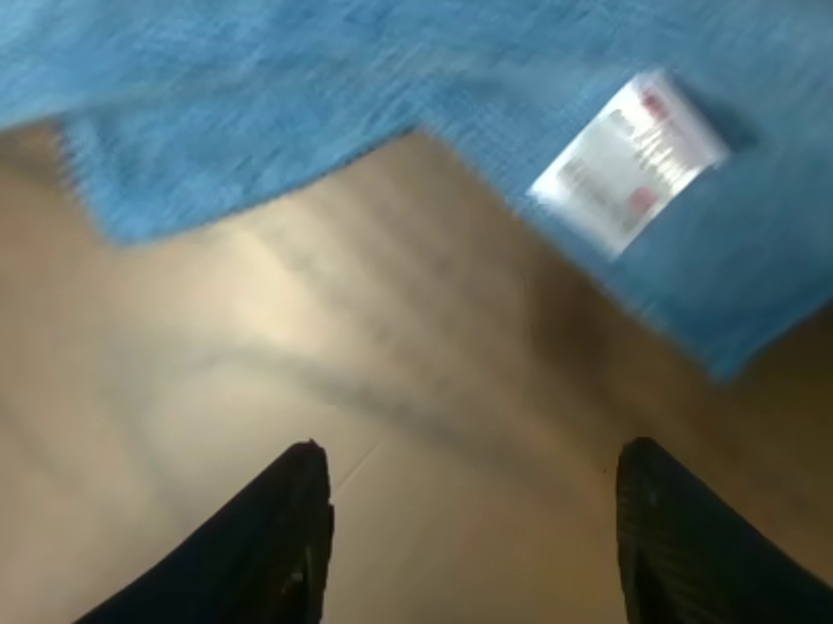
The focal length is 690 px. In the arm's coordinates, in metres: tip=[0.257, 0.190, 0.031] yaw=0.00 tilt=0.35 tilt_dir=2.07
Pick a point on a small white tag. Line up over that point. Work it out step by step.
Small white tag: pixel (646, 143)
Going straight down, the gripper lands at: (502, 389)
Gap right in the image ~ 0.026 m
Gap up in the image ~ 0.049 m
Image right, in the arm's axes = (cos(yaw), sin(yaw)) = (cos(0.00), sin(0.00)) = (1.000, 0.000)
Image up, in the arm's axes = (-sin(yaw), cos(yaw)) = (0.000, 1.000)
Move = gap right * image right + gap up * image up = 0.026 * (1.000, 0.000) + 0.049 * (0.000, 1.000) = (0.026, 0.049) m
Goal = tip + move = (0.257, 0.190) + (0.026, 0.049) = (0.283, 0.239) m
Distance to move = sqrt(0.026**2 + 0.049**2) = 0.055 m
Already lined up (within 0.02 m)? 0.055 >= 0.02, so no
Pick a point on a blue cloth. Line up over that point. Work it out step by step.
Blue cloth: pixel (249, 17)
Going straight down, the gripper lands at: (502, 389)
Gap right in the image ~ -0.051 m
Gap up in the image ~ 0.074 m
Image right, in the arm's axes = (cos(yaw), sin(yaw)) = (cos(0.00), sin(0.00)) = (1.000, 0.000)
Image up, in the arm's axes = (-sin(yaw), cos(yaw)) = (0.000, 1.000)
Move = gap right * image right + gap up * image up = -0.051 * (1.000, 0.000) + 0.074 * (0.000, 1.000) = (-0.051, 0.074) m
Goal = tip + move = (0.257, 0.190) + (-0.051, 0.074) = (0.206, 0.264) m
Distance to move = sqrt((-0.051)**2 + 0.074**2) = 0.090 m
Already lined up (within 0.02 m)? 0.090 >= 0.02, so no
